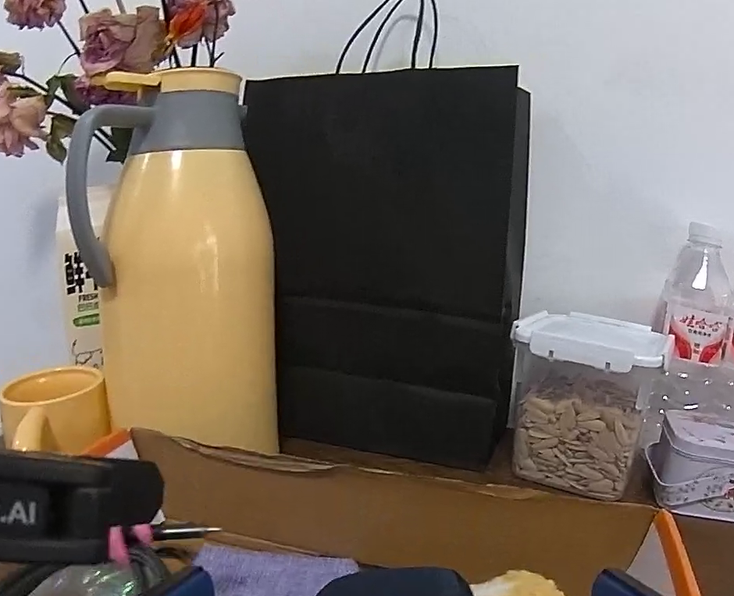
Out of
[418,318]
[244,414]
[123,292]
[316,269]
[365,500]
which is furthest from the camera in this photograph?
[316,269]

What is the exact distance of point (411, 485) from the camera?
0.30m

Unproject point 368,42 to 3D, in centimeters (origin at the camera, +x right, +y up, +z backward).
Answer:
(-0.2, 26.7, -56.0)

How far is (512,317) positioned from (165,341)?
0.872ft

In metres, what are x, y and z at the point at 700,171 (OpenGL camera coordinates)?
(0.298, 0.133, -0.465)

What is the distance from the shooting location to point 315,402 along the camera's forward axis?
20.08 inches

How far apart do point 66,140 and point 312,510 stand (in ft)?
1.44

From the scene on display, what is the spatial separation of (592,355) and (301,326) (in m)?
0.25

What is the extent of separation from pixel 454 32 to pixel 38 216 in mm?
624

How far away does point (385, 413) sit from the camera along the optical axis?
0.48 metres

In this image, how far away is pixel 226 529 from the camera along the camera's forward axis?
33.7 cm

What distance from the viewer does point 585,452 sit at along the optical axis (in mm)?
406

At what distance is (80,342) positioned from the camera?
515 millimetres

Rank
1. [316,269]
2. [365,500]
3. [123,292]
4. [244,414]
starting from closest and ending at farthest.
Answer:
1. [365,500]
2. [123,292]
3. [244,414]
4. [316,269]

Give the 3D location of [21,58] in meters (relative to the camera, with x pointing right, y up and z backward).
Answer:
(-0.391, 0.300, -0.545)

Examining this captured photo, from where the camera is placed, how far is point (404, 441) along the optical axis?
0.48 metres

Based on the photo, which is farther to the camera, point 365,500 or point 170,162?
point 170,162

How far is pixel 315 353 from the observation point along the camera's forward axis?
509 millimetres

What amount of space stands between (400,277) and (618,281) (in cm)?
20.9

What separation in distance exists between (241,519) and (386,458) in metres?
0.18

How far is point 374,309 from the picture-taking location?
483 millimetres

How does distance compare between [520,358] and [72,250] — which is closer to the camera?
[520,358]

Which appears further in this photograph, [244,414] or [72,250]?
[72,250]
